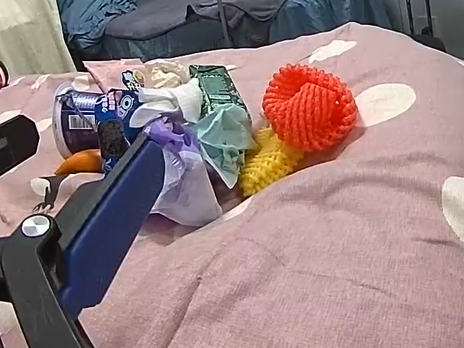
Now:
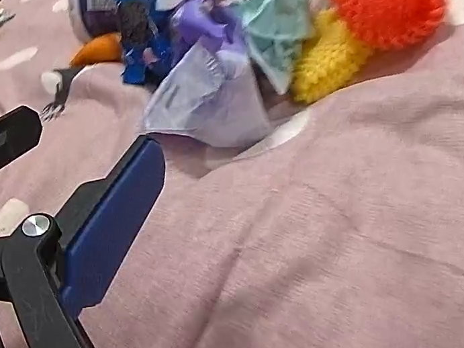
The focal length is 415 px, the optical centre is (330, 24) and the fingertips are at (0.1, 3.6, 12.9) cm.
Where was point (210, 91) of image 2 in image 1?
[174, 180]
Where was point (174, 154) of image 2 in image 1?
[150, 231]
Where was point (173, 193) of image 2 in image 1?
[150, 254]
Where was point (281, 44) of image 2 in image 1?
[228, 152]
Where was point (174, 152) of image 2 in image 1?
[149, 230]
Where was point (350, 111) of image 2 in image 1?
[280, 194]
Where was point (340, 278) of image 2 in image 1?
[271, 293]
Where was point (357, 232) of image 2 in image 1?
[283, 266]
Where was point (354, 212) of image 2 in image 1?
[282, 254]
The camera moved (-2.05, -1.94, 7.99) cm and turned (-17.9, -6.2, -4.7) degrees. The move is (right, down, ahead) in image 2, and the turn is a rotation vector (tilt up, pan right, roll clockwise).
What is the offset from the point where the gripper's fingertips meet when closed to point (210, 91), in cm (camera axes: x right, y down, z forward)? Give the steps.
In image 1: (174, 180)
Lens distortion: too large to triangulate
Depth ≈ 19.5 cm
Right of the camera ≈ -5.9 cm
Down from the camera ≈ 3.3 cm
Offset = (right, down, depth) - fingertips = (-5.9, 3.3, 19.5) - (0.1, 3.6, 12.9) = (-6.0, -0.3, 6.6) cm
Between the fingers? no
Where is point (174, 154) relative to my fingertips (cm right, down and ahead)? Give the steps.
In image 1: (150, 231)
Lens distortion: too large to triangulate
Depth ≈ 21.0 cm
Right of the camera ≈ -8.6 cm
Down from the camera ≈ 7.2 cm
Offset = (right, down, depth) - fingertips = (-8.6, 7.2, 21.0) - (0.1, 3.6, 12.9) = (-8.7, 3.6, 8.1) cm
Between the fingers? no
